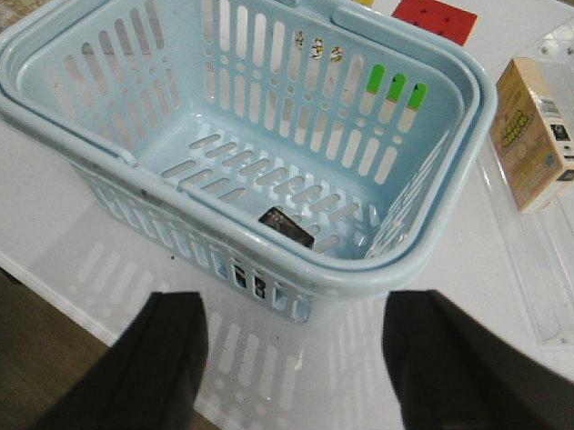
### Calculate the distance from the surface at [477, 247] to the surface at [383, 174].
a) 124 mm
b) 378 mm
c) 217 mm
a

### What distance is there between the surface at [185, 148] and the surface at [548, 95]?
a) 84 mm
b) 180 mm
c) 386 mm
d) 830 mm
c

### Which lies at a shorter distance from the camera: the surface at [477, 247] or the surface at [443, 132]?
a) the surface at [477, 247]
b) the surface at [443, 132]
b

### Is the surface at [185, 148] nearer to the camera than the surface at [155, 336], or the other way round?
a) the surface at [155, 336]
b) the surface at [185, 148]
a

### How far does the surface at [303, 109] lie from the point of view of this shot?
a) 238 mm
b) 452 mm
b

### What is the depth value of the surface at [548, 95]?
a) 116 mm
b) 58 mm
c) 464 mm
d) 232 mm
c

